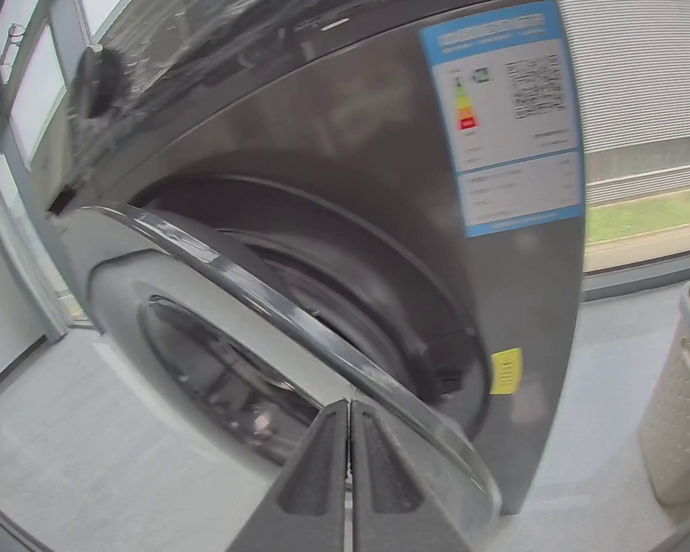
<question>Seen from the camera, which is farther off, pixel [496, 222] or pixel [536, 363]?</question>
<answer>pixel [536, 363]</answer>
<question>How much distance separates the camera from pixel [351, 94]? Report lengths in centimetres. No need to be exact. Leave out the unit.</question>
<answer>13</answer>
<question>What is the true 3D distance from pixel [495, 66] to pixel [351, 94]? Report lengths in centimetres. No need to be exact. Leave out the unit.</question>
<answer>7</answer>
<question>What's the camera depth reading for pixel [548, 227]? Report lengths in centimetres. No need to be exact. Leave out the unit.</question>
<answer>13</answer>
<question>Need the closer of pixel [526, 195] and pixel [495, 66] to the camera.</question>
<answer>pixel [495, 66]</answer>
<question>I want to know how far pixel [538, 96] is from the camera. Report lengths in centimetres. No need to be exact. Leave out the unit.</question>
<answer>10</answer>
